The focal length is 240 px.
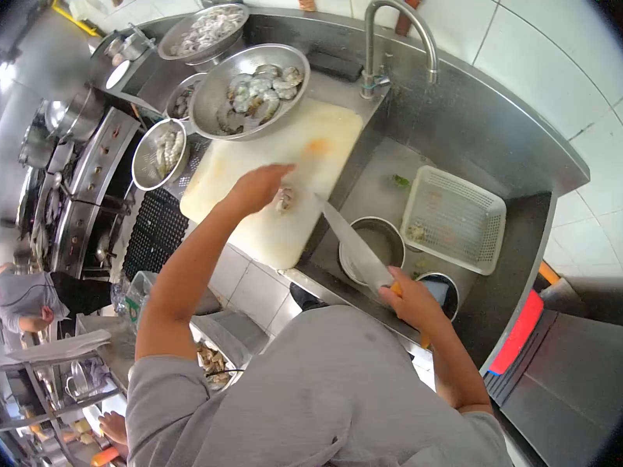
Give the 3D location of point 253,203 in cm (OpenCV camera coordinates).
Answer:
(-9.8, -5.2, 39.5)

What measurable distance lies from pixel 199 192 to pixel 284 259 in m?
0.273

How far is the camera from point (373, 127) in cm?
75.5

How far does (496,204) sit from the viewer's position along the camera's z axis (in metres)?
0.622

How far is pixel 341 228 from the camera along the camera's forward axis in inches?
17.92

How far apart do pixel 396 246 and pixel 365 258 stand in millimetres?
312

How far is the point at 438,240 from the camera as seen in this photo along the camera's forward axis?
0.719 m

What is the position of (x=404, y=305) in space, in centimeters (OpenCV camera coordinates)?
(15.8, 12.2, 37.1)

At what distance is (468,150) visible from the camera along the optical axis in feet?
2.043

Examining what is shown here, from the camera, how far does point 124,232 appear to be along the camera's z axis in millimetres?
1636

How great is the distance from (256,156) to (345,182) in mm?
399

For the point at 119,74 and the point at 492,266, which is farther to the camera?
the point at 119,74

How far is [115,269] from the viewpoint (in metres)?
1.589

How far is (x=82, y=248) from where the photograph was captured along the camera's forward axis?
3.962 feet

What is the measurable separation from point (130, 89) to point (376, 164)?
1.159 m

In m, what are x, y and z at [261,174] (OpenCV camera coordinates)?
(-0.086, -0.102, 0.400)

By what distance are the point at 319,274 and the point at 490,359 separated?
548 millimetres

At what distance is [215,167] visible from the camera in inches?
20.93

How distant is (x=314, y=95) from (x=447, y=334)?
594 mm
